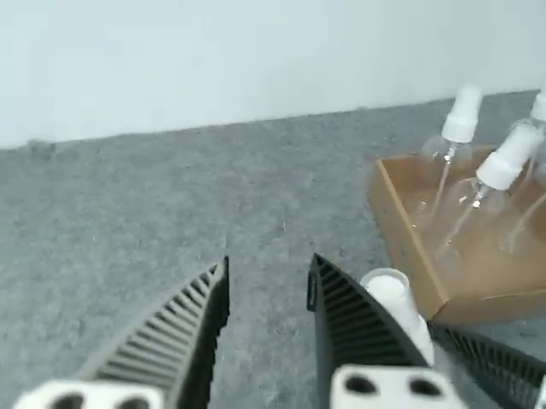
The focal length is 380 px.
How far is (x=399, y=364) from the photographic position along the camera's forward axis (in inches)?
3.15

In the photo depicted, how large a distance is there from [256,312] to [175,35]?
29.8 centimetres

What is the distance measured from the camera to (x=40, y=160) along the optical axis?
45.6 centimetres

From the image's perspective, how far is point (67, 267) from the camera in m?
0.361

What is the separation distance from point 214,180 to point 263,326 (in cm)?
18.0

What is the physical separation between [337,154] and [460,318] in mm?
228

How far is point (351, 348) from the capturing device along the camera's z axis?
87 millimetres

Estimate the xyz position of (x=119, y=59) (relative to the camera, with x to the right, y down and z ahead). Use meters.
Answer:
(-0.164, -0.159, 0.419)

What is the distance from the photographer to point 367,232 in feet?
1.252

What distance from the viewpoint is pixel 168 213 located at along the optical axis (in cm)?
40.2

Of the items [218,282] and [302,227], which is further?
[302,227]

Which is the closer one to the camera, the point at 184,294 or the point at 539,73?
the point at 184,294

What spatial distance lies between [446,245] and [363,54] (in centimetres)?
24.5

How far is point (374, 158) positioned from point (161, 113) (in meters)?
0.264

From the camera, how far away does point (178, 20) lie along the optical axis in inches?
15.71

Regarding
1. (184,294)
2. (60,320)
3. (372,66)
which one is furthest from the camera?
(372,66)

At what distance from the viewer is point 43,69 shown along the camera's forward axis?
41.3 centimetres

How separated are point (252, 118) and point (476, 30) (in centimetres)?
29.0

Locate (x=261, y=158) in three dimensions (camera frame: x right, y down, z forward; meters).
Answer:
(-0.012, -0.057, 0.455)

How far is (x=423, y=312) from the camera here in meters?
0.309

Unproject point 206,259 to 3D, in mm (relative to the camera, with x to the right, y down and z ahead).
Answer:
(-61, 50, 363)

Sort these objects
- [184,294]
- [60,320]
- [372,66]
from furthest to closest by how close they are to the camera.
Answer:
[372,66] → [60,320] → [184,294]

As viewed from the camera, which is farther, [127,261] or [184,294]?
[127,261]
